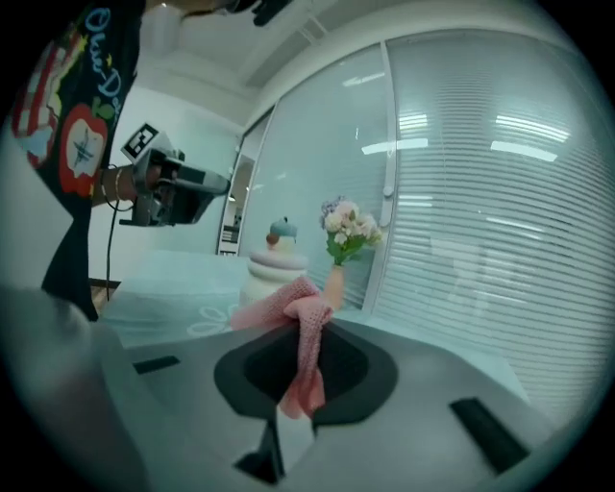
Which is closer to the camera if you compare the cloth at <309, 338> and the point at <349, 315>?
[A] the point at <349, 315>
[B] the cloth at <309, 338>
[B] the cloth at <309, 338>
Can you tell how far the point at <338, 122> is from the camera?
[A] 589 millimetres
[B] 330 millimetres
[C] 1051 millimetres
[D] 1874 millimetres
[A] 589 millimetres
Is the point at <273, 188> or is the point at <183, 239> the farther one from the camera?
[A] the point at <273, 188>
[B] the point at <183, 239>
[B] the point at <183, 239>
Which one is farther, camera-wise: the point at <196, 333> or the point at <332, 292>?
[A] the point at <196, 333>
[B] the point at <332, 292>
[B] the point at <332, 292>
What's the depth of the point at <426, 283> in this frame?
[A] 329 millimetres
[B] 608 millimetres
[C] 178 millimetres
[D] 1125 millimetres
[A] 329 millimetres
